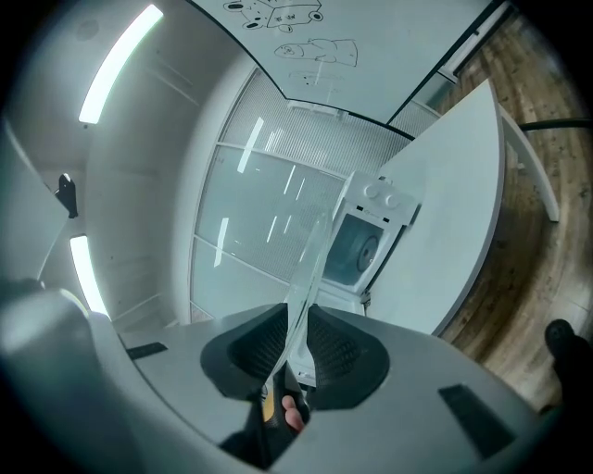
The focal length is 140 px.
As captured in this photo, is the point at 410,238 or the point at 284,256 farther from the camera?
the point at 284,256

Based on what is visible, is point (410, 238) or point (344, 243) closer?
point (410, 238)

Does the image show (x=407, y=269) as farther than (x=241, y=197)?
No

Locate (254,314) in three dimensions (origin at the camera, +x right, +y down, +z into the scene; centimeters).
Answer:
(-2.7, 5.1, 8.1)

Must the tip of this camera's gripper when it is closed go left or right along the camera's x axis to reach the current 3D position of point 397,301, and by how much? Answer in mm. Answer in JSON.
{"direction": "right", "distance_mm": 291}

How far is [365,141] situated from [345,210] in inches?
37.97

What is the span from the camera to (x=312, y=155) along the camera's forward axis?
108.5 cm

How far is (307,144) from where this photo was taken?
1.078 metres

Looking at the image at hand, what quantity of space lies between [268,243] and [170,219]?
1609 mm

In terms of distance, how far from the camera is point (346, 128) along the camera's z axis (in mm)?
978

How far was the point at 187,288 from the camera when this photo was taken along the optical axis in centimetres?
171.5

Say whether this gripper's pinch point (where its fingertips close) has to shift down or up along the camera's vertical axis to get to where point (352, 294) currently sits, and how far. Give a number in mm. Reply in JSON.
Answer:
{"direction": "down", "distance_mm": 185}

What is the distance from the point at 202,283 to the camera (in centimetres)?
162.5

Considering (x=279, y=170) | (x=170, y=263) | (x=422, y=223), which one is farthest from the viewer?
(x=170, y=263)

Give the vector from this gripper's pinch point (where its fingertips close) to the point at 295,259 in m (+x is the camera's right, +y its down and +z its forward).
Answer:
(-0.005, 0.174, 1.170)

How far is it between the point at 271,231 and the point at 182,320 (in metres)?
2.705

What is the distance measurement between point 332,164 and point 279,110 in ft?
2.471

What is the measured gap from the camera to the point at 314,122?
1.025 metres

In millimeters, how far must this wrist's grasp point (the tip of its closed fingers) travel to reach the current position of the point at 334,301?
435

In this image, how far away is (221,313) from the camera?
1.632 m

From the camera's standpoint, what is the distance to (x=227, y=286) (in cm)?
151.7

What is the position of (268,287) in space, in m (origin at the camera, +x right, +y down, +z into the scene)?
(-0.292, 0.544, 1.386)

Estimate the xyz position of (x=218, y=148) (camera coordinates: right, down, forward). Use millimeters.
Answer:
(-859, -955, 1273)

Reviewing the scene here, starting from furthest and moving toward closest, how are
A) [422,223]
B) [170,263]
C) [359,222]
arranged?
[170,263]
[359,222]
[422,223]

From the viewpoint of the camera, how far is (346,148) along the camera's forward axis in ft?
3.328

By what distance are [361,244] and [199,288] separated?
209.2 cm

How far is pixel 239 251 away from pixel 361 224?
49.49 inches
